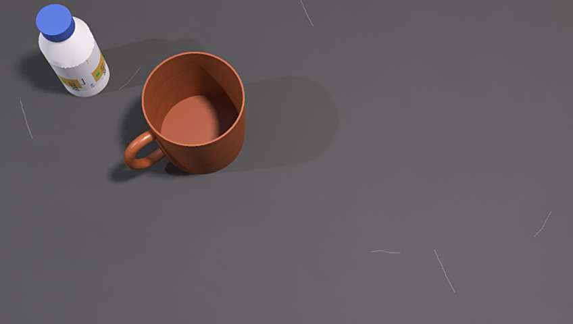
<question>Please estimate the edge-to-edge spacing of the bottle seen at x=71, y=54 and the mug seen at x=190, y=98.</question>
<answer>0.067 metres</answer>
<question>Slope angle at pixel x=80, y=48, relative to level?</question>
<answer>65°</answer>
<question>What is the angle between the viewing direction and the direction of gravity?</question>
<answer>18°</answer>
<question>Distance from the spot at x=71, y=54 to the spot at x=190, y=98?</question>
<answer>0.126 metres</answer>
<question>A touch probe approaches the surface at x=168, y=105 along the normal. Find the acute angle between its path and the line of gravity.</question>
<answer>86°</answer>
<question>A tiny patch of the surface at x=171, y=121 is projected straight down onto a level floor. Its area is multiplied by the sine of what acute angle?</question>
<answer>90°</answer>
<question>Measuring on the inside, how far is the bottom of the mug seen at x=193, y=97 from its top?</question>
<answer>0.087 metres</answer>
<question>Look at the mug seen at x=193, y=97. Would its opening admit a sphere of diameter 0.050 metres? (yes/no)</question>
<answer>yes</answer>
